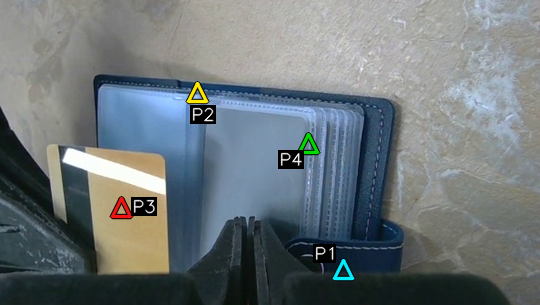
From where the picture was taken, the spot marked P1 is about 13.1cm away.
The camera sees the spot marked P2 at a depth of 17.8cm.
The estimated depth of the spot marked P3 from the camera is 16.6cm.
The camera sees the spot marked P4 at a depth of 14.1cm.
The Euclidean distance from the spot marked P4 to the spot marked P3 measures 8.5cm.
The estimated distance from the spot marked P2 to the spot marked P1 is 9.9cm.
